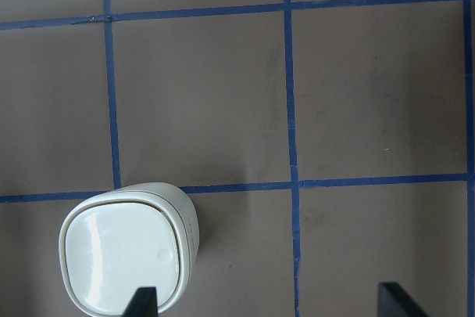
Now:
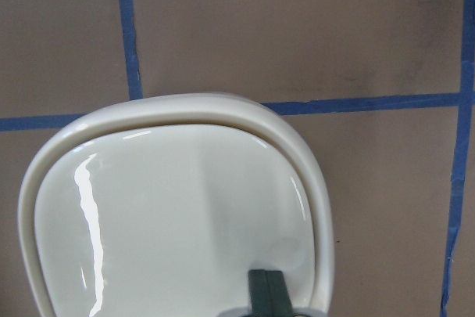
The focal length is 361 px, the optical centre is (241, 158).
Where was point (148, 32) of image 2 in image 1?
[125, 149]
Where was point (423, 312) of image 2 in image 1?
[285, 312]
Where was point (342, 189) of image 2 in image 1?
[231, 235]
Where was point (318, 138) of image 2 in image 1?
[216, 206]
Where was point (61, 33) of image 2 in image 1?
[80, 149]
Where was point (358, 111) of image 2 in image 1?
[237, 191]
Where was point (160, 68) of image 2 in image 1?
[131, 168]
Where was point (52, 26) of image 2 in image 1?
[75, 146]
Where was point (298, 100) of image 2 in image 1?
[204, 185]
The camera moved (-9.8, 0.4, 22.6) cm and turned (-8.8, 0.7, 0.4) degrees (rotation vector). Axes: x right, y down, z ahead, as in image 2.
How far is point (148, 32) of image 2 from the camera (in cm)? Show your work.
Same point in image 1: (125, 149)
Lens distortion: small
Corrected for the turn = (125, 149) rotated by (8.8, -0.7, -0.4) degrees = (118, 94)
Parallax in y = 94 - 32 = 62 px
Pixels from centre = 94 - 158 = -64 px
Depth = (focal length · move down - pixels from centre · move ahead) / parallax = (361 · 0.4 - (-64) · 22.6) / 62 = (144.4 - (-1446.4)) / 62 = 1590.8 / 62 = 25.7 cm
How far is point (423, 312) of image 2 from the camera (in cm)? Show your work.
Same point in image 1: (285, 312)
Lens distortion: small
Corrected for the turn = (285, 312) rotated by (8.8, -0.7, -0.4) degrees = (279, 250)
Parallax in x = 279 - 423 = -144 px
Pixels from centre = 279 - 241 = 38 px
Depth = (focal length · move right - pixels from centre · move ahead) / parallax = (361 · (-9.8) - 38 · 22.6) / (-144) = (-3537.8 - 858.8) / (-144) = -4396.6 / (-144) = 30.5 cm
